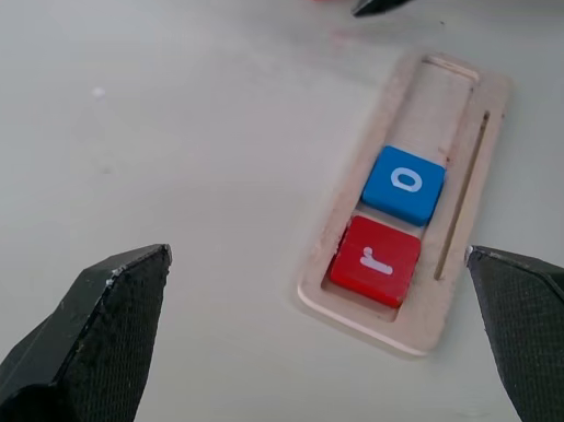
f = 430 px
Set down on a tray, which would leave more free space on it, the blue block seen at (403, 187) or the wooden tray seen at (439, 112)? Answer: The blue block.
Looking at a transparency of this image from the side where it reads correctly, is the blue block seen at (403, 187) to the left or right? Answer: Right.
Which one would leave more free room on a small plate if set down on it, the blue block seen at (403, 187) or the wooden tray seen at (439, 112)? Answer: The blue block.
